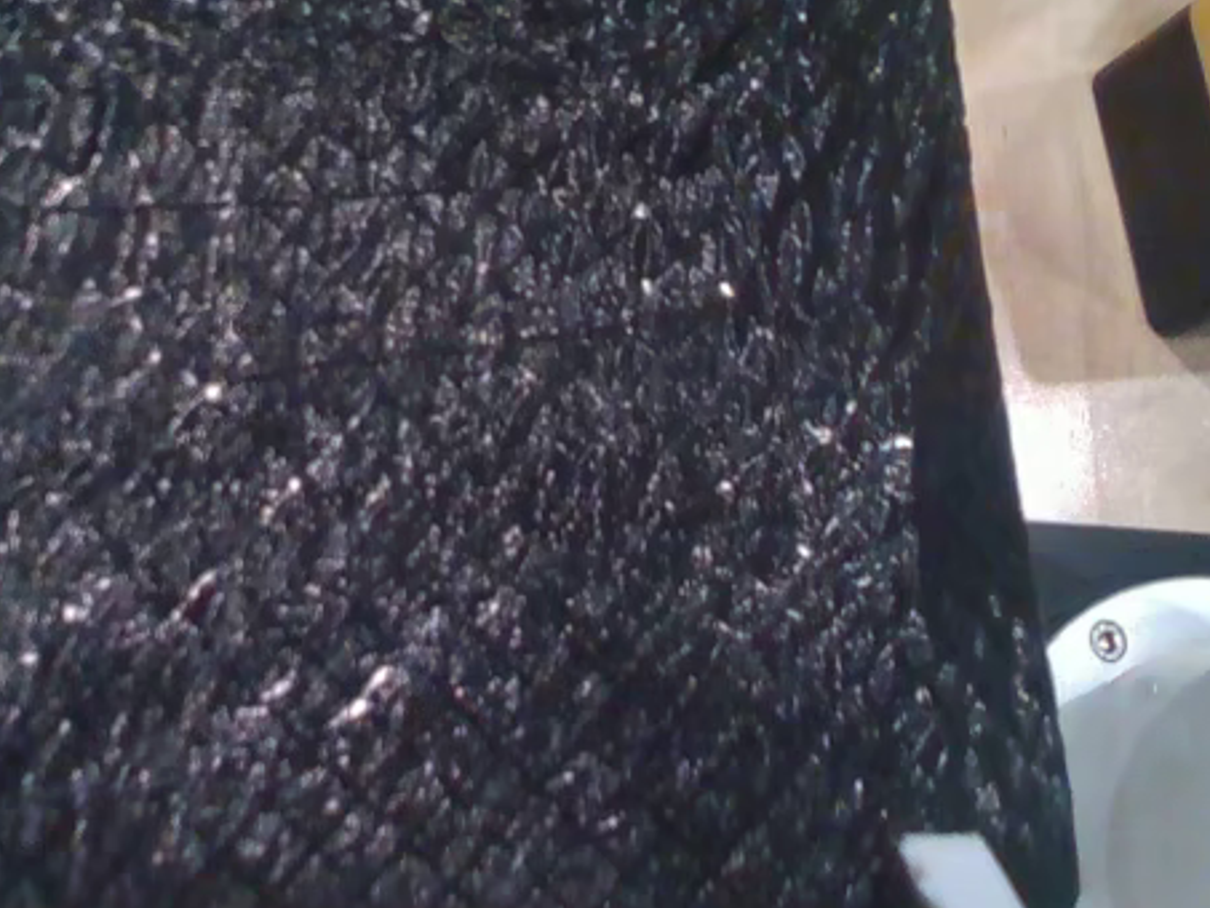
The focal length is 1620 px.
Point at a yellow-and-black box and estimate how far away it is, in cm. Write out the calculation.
Location: (1192, 102)
Opposite edges: (1189, 6), (1189, 332)
Size in pixels = 332 - 6 = 326 px
Physical size ~ 7.1 cm
Depth = focal length * physical size / size in pixels = 1620 * 7.1 / 326 = 35.3 cm
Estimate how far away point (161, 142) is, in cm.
22.9
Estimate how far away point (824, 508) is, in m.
0.24
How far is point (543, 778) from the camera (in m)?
0.22
